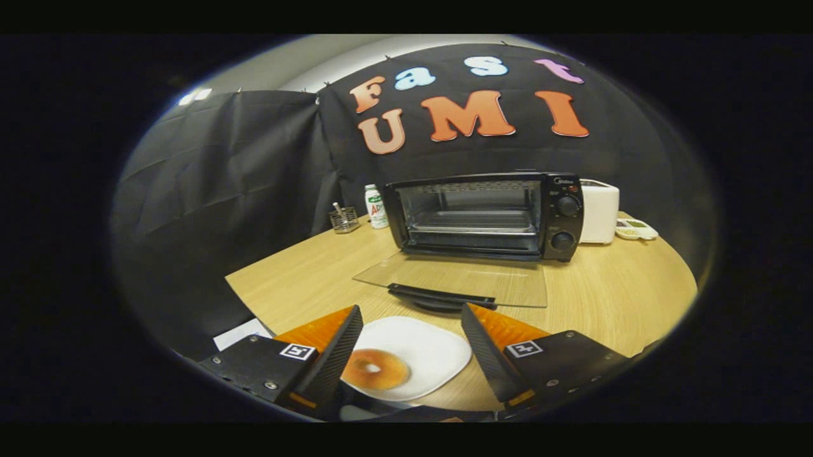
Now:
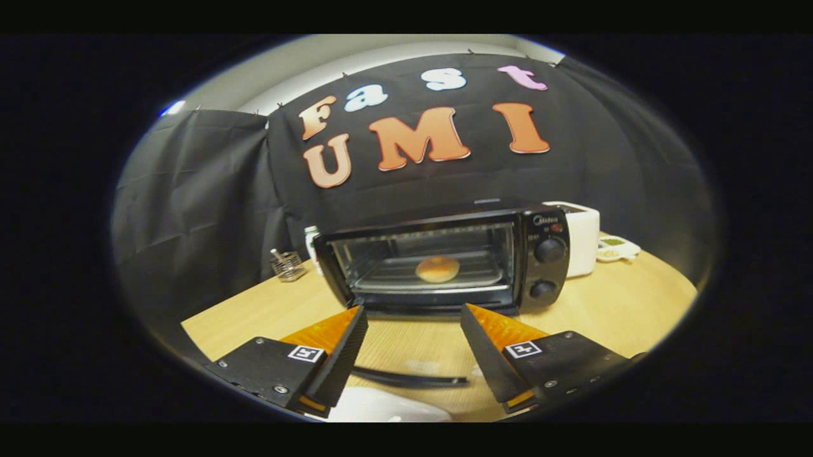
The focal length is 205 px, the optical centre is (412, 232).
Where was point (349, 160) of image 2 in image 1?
[403, 131]
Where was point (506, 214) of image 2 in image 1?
[533, 174]
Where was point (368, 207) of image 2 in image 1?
[420, 173]
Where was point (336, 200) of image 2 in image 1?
[389, 165]
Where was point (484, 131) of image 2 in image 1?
[528, 113]
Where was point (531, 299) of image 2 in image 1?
[552, 249]
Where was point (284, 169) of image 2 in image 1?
[338, 138]
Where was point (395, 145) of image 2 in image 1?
[446, 120]
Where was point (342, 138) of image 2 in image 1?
[396, 112]
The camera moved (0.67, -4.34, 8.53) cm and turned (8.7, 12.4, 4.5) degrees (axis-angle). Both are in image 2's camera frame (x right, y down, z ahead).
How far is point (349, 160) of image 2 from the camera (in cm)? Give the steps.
Same point in image 1: (403, 131)
Lens distortion: too large to triangulate
Depth ≈ 85.0 cm
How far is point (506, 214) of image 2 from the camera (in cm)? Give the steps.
Same point in image 1: (533, 174)
Lens distortion: too large to triangulate
Depth ≈ 21.6 cm
